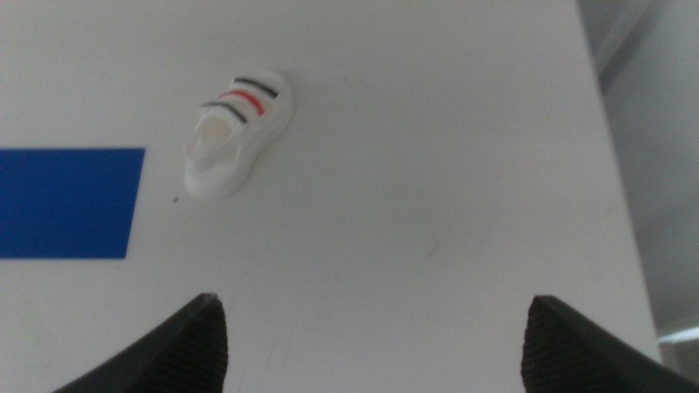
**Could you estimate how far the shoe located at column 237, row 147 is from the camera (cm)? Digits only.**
41.8

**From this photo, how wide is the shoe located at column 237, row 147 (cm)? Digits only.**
6.2

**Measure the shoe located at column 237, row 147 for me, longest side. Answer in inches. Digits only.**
5.5

